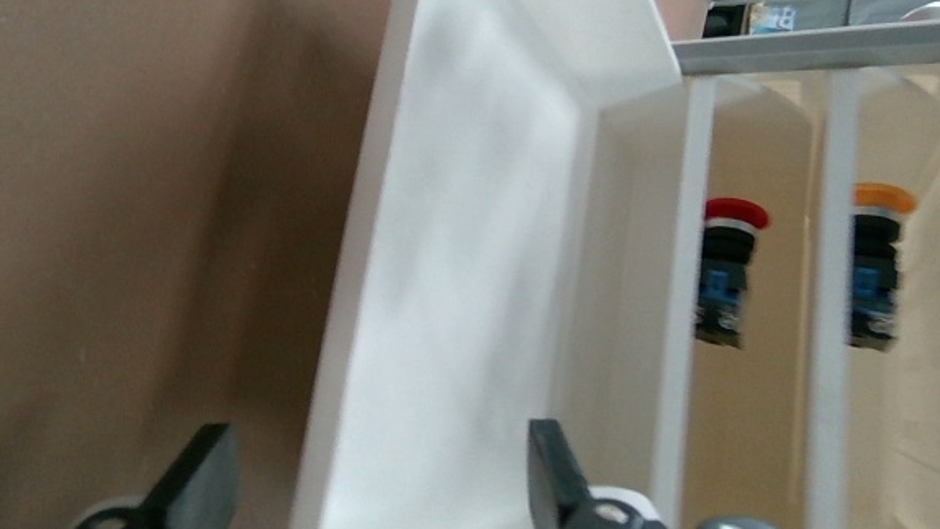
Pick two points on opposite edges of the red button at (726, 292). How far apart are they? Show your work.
Physical span ≈ 8.0 cm
Endpoints: (720, 344), (739, 198)
Span in the image = √((739 - 720)² + (344 - 198)²) = 147 px
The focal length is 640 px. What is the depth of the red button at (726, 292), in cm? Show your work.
Depth = focal length × physical span / span in the image = 640 × 8.0 / 147 = 34.8 cm
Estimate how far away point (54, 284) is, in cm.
19.9
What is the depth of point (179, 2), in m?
0.232
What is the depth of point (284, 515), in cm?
29.9
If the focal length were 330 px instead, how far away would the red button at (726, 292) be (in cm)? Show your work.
Depth = focal length × physical span / span in the image = 330 × 8.0 / 147 = 18.0 cm
